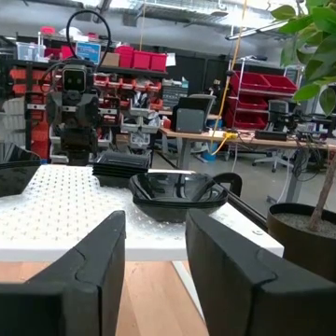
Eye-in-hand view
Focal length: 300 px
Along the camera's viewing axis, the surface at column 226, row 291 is 7.6 centimeters out.
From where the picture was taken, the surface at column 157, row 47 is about 416.4 centimeters away.
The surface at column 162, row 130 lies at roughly 226.0 centimeters from the camera.
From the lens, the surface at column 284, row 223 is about 42.3 centimeters away.
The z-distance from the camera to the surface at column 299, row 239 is 41.0 centimeters.
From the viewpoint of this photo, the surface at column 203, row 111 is 235.9 centimeters away.
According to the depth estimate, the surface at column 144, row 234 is 24.0 centimeters from the camera.
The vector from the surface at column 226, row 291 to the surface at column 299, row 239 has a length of 37.2 centimeters.
